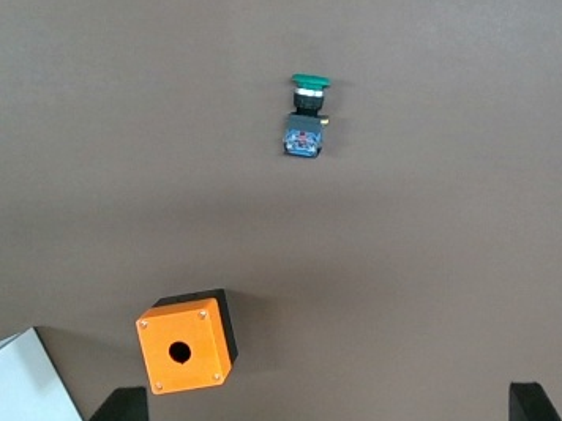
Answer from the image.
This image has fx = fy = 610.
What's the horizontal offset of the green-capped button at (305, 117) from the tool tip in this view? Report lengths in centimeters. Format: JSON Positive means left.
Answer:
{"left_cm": 4.7}
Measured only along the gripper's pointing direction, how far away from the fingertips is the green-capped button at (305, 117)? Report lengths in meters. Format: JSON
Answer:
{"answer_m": 0.441}
